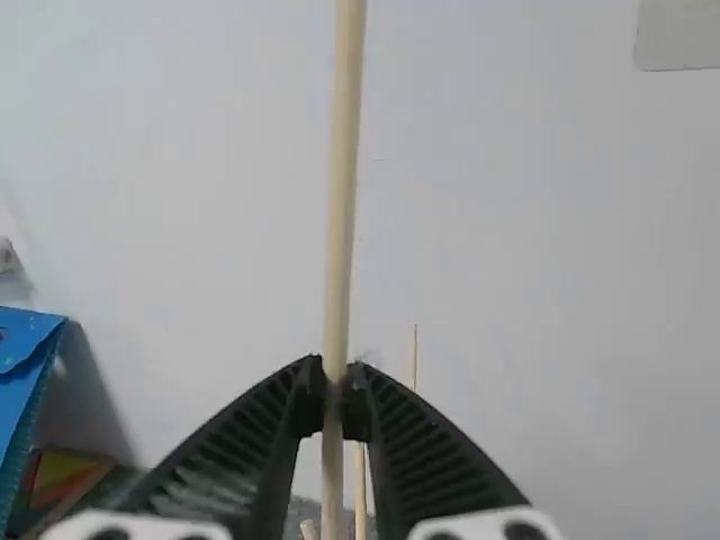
What is the range offset of point (189, 248) behind point (261, 104) (centimetres)? A rough figure will do.
Answer:
7
In this picture, how far from the camera is point (217, 305) (centimetres)? A rough figure will do.
Answer:
43
Give me the range from the camera to point (419, 142). Report lengths in centimetres. A rough figure will do.
Answer:
31
Next, the distance between point (695, 376) and point (261, 104). Report lengths in centimetres. A rough figure will do.
Answer:
32
Could you estimate how far point (695, 376) is from the camera (centimetres)? A rough figure will do.
Answer:
31
Guess how far point (668, 332) is from the lens. Report lengths in centimetres. A rough figure will do.
Answer:
30
So how far away from us is point (383, 258) in this picture (centimetres)? A rough figure will do.
Answer:
35
Please determine how far apart point (383, 258) and point (217, 305) are. Report lengths in centimetres. A rough figure will do.
Answer:
16
